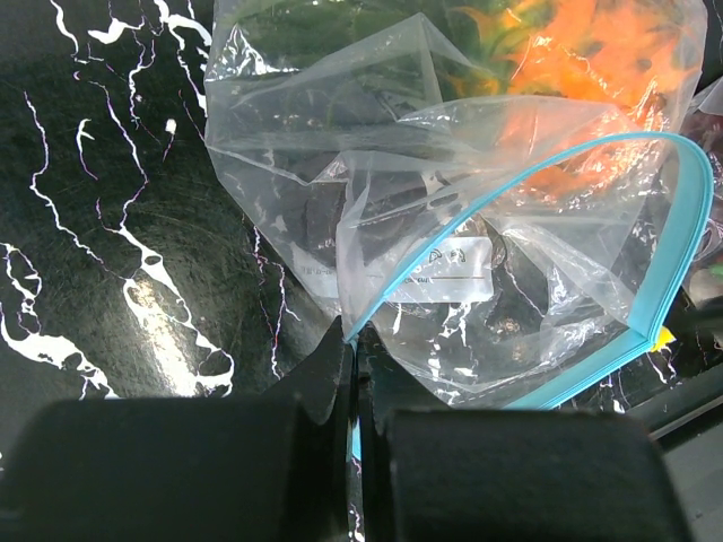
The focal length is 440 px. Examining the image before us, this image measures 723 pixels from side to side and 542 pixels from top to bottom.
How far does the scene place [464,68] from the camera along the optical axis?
0.187m

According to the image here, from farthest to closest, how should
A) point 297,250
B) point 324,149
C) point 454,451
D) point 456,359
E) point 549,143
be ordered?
point 456,359
point 297,250
point 324,149
point 549,143
point 454,451

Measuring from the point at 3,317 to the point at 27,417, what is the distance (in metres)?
0.049

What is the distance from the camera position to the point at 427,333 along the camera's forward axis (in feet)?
0.847

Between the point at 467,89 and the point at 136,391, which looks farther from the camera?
the point at 136,391

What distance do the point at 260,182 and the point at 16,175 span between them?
0.108 m

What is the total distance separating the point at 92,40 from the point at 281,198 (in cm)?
11.1

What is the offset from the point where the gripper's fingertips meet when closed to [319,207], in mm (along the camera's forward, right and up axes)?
(69, -20, 53)

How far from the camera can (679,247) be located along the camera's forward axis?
7.63 inches

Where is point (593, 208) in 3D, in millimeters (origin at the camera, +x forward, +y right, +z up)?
(221, 116, 34)

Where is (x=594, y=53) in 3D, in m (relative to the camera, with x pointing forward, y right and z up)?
(0.179, 0.095, 0.091)

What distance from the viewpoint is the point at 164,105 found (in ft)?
0.691

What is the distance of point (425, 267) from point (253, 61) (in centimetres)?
13.9

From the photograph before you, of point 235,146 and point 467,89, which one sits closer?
point 467,89

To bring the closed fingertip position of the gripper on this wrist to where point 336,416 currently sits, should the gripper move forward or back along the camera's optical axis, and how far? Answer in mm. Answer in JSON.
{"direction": "back", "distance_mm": 75}

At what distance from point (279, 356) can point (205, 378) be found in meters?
0.039

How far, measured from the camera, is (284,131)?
8.30 inches

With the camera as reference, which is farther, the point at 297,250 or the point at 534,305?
the point at 534,305

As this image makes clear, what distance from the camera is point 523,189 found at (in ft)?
0.711

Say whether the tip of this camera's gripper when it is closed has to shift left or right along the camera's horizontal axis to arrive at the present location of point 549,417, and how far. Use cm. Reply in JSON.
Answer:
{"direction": "right", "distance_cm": 1.7}

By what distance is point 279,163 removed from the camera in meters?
0.213

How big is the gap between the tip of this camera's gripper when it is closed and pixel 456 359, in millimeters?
132

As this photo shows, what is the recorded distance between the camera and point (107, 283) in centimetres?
21.1

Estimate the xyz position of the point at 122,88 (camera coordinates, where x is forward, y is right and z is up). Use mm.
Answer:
(205, -113, 88)

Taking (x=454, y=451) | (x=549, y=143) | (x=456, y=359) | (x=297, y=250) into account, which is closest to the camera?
(x=454, y=451)

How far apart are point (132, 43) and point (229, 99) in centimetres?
5.0

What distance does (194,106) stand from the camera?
8.43 inches
